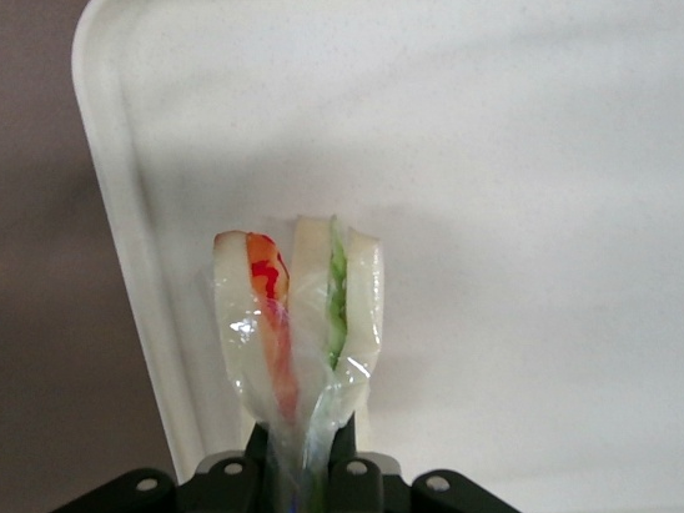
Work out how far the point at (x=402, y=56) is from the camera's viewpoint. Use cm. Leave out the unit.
16.9
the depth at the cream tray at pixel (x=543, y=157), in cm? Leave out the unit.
18.1
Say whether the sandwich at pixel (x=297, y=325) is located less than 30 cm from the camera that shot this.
Yes
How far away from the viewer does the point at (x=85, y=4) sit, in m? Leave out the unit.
0.165
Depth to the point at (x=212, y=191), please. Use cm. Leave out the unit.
18.4
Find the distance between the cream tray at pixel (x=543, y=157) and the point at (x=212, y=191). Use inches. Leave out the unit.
4.9
